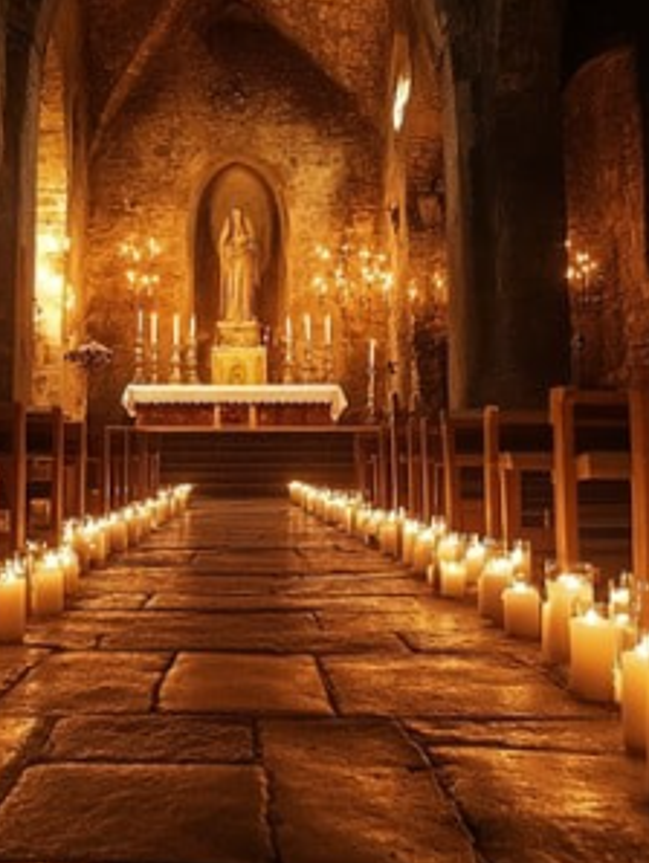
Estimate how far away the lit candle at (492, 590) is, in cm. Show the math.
Edge pixels: (502, 557), (484, 618)
Real size ≈ 24.1 cm
Size in pixels = √((502 − 484)² + (618 − 557)²) = 64 px
Focal length ≈ 910 px
Depth = focal length × real size ÷ size in pixels = 910 × 24.1 ÷ 64 = 342.7 cm
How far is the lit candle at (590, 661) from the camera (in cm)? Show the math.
Edge pixels: (595, 608), (590, 702)
Real size ≈ 23.9 cm
Size in pixels = √((595 − 590)² + (702 − 608)²) = 94 px
Depth = focal length × real size ÷ size in pixels = 910 × 23.9 ÷ 94 = 231.4 cm
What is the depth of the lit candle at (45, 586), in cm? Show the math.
Edge pixels: (47, 556), (47, 617)
Real size ≈ 22.9 cm
Size in pixels = 617 − 556 = 61 px
Depth = focal length × real size ÷ size in pixels = 910 × 22.9 ÷ 61 = 341.6 cm
